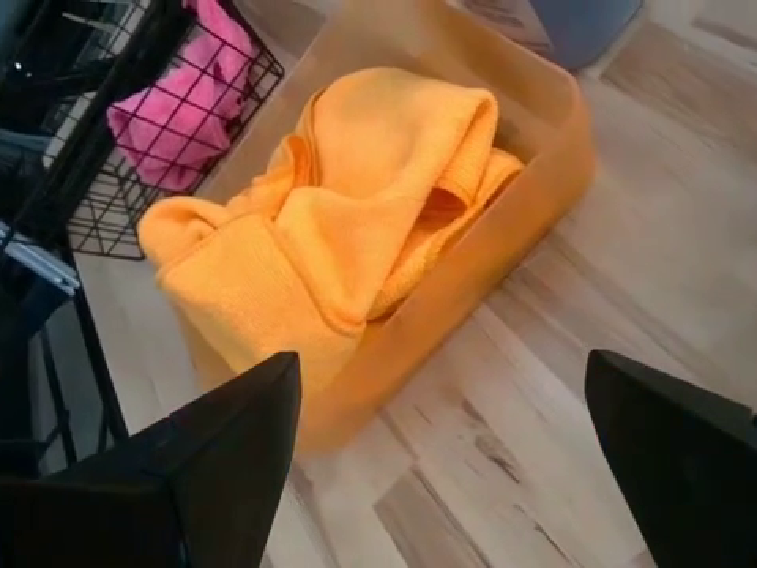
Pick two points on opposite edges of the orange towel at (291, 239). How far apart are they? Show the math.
Physical size ≈ 17.6 cm
Edge pixels: (206, 339), (429, 79)
Size in pixels = √((429 − 206)² + (339 − 79)²) = 343 px
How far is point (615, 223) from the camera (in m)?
0.259
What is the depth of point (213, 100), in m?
0.433
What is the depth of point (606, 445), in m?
0.098
